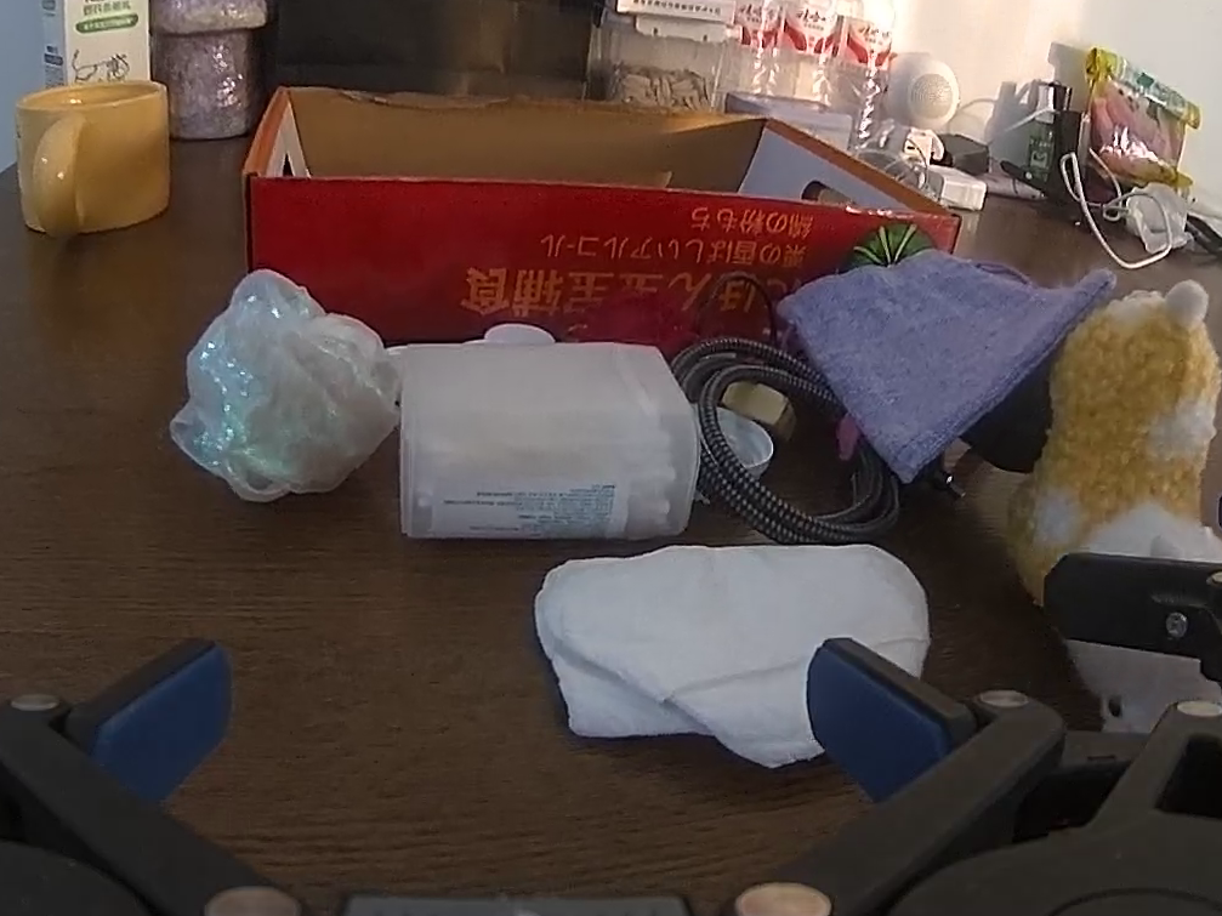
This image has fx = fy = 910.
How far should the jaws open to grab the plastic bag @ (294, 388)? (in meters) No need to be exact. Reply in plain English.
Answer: Something like 0.06 metres.
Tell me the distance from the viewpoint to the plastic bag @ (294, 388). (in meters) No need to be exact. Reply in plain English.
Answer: It's about 0.25 metres away.
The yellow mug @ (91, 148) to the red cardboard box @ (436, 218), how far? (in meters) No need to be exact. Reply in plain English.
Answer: Just about 0.24 metres.
